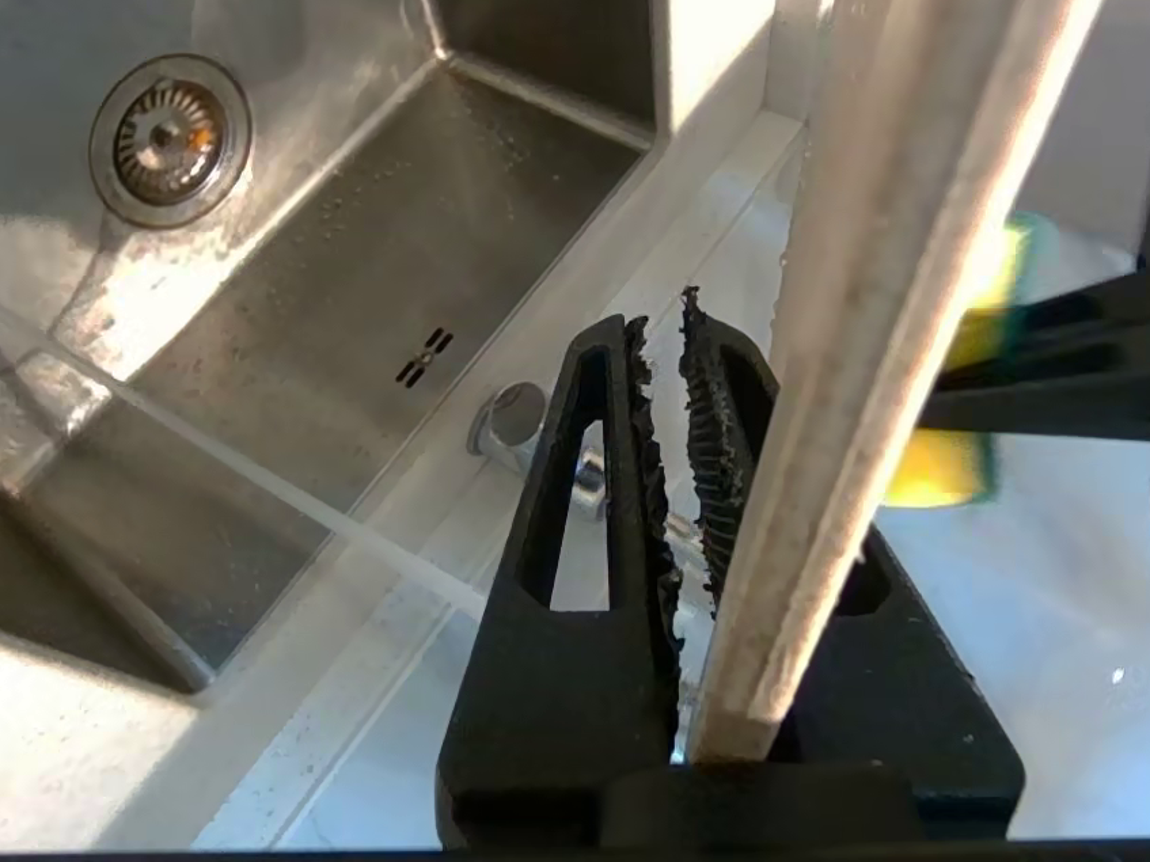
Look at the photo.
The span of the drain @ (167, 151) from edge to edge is 11 cm.
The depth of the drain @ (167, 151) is 57 cm.
